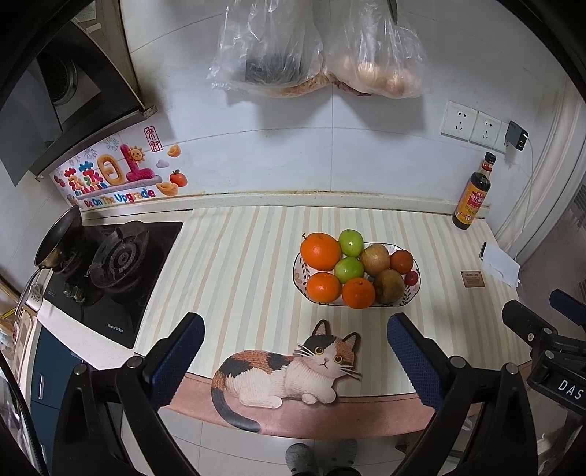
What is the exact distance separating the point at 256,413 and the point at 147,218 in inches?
27.59

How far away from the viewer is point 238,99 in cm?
40.4

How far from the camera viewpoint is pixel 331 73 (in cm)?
31.2

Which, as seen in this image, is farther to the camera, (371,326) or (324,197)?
(324,197)

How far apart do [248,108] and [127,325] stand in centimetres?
59.8

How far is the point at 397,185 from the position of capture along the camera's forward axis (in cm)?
54.9

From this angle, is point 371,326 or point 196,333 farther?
point 371,326

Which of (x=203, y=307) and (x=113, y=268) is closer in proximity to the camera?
(x=203, y=307)

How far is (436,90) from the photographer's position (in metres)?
0.32

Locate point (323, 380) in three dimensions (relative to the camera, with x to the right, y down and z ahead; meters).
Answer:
(0.053, 0.237, 0.355)

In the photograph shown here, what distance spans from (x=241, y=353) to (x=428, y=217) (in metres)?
0.61

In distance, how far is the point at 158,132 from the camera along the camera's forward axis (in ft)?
1.52

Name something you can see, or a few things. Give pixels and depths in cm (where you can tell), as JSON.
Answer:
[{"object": "patterned white bowl", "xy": [413, 293], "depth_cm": 41.4}, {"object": "pan", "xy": [59, 238]}, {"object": "gas stove", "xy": [117, 264], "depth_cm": 53.1}]

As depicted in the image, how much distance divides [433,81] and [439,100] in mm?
49

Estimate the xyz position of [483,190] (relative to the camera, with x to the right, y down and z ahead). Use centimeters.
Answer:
(49.8, -15.4, 42.1)

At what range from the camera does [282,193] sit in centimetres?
61.1

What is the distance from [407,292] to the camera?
42.9 cm

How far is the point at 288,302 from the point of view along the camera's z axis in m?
0.46
